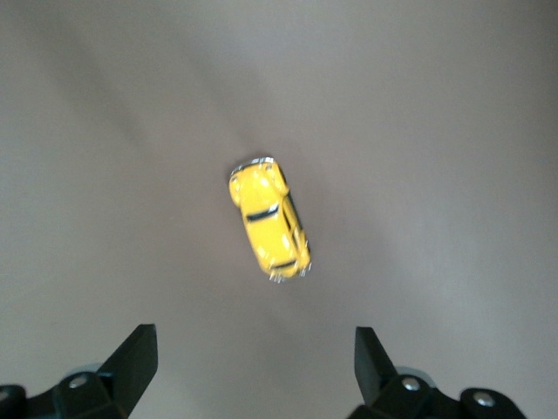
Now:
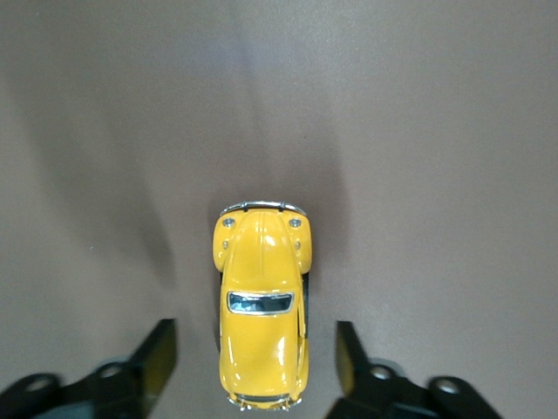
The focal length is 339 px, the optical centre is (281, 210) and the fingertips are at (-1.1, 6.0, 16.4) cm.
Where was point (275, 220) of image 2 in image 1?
[258, 170]
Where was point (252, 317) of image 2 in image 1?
[261, 224]
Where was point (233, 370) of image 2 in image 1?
[266, 261]
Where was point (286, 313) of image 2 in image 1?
[278, 216]
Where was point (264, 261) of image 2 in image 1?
[259, 193]
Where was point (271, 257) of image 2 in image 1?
[261, 190]
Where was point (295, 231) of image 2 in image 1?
[270, 172]
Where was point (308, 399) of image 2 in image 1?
[317, 268]
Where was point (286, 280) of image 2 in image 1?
[272, 199]
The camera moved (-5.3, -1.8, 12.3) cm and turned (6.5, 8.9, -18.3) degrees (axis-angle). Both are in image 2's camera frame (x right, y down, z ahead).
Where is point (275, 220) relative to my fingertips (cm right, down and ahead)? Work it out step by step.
In image 1: (258, 170)
Lens distortion: small
Without the rotation = (258, 170) rotated by (-6.5, -8.9, 18.3) degrees = (213, 194)
Disparity in x = 213 - 275 = -62 px
Pixels from centre = 213 - 281 = -68 px
Depth = (focal length × move right - pixels from centre × move ahead) / disparity = (339 × (-5.3) - (-68) × 12.3) / (-62) = (-1796.7 - (-836.4)) / (-62) = -960.3 / (-62) = 15.5 cm
Right of the camera = (x - centre x) × depth / focal length = (275 - 281) × 15.5 / 339 = -0.3 cm
Down from the camera = (y - centre y) × depth / focal length = (220 - 210) × 15.5 / 339 = 0.5 cm
Offset = (right, down, depth) - fingertips = (-0.3, 0.5, 15.5) - (-1.1, 6.0, 16.4) = (0.8, -5.5, -0.9) cm
Between the fingers? no
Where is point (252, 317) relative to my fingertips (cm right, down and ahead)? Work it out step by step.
In image 1: (261, 224)
Lens distortion: small
Without the rotation = (261, 224) rotated by (-6.5, -8.9, 18.3) degrees = (198, 247)
Disparity in y = 247 - 317 = -70 px
Pixels from centre = 247 - 210 = 37 px
Depth = (focal length × move down - pixels from centre × move ahead) / disparity = (339 × (-1.8) - 37 × 12.3) / (-70) = (-610.2 - 455.1) / (-70) = -1065.3 / (-70) = 15.2 cm
Right of the camera = (x - centre x) × depth / focal length = (252 - 281) × 15.2 / 339 = -1.3 cm
Down from the camera = (y - centre y) × depth / focal length = (317 - 210) × 15.2 / 339 = 4.8 cm
Offset = (right, down, depth) - fingertips = (-1.3, 4.8, 15.2) - (-1.1, 6.0, 16.4) = (-0.2, -1.2, -1.2) cm
Between the fingers? maybe
